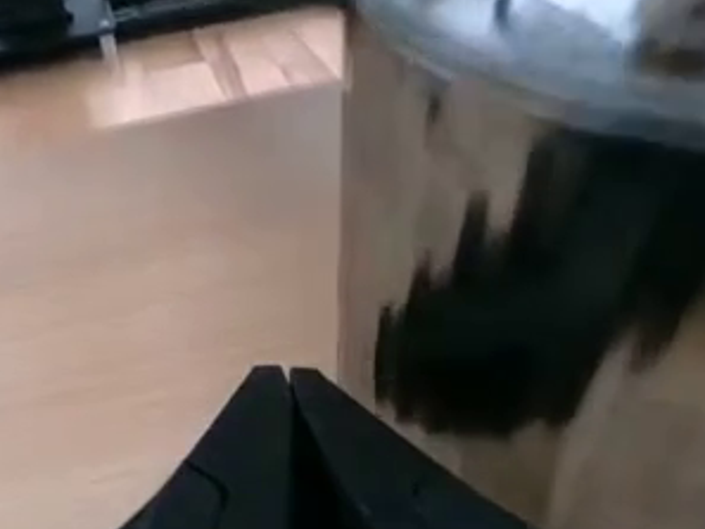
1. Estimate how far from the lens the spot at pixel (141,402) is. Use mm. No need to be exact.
145 millimetres
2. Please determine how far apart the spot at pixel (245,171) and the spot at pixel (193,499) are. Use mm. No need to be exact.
145 millimetres
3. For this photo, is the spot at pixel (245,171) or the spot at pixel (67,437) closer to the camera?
The spot at pixel (67,437)
